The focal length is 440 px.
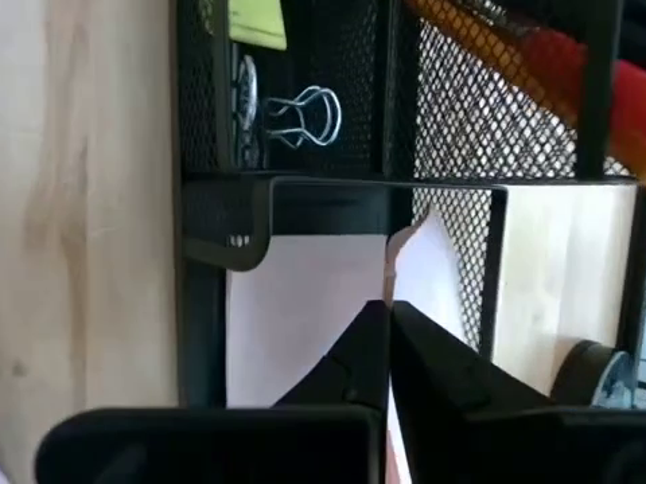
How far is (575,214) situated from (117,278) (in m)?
0.361

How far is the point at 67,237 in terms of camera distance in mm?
117

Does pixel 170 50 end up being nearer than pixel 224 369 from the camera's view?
Yes

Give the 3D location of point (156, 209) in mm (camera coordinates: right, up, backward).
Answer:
(-49, 10, -131)

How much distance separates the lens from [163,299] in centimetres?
13.7

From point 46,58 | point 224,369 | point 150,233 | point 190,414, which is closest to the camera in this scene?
point 190,414

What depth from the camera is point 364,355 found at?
7.3cm

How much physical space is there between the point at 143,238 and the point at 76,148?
0.097 ft

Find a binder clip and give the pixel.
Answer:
[300, 114]

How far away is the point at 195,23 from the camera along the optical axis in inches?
4.80

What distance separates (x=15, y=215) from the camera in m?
0.109

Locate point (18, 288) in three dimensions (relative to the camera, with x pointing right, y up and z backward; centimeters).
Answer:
(-7.6, -1.2, -11.2)

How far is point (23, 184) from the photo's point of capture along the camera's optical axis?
0.109 m

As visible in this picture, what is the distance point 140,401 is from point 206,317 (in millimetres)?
32

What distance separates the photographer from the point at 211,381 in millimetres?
151

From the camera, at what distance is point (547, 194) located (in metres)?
0.316

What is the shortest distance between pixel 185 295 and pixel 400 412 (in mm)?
81
